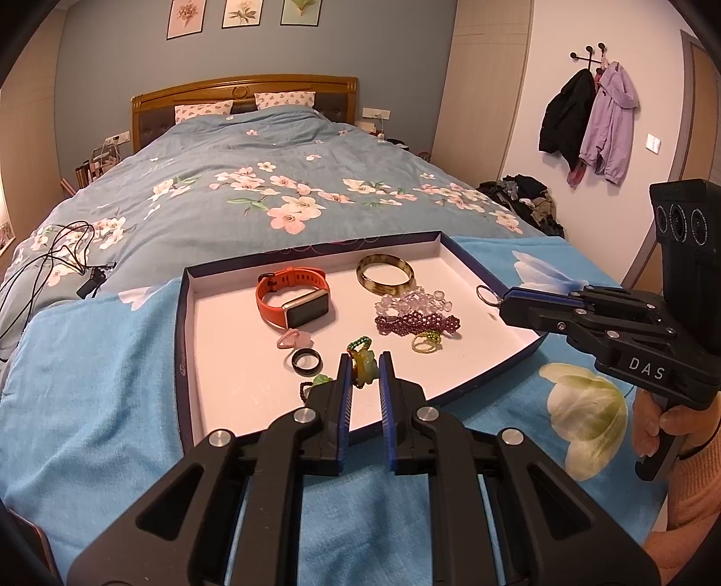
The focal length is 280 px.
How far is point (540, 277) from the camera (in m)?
0.348
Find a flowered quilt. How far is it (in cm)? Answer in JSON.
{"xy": [281, 176], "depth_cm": 74.3}
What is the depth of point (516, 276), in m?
0.342
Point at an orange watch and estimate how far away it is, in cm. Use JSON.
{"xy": [306, 308], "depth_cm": 22.2}
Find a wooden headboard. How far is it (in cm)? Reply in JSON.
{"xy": [241, 90], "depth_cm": 148.6}
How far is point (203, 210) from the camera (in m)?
0.455
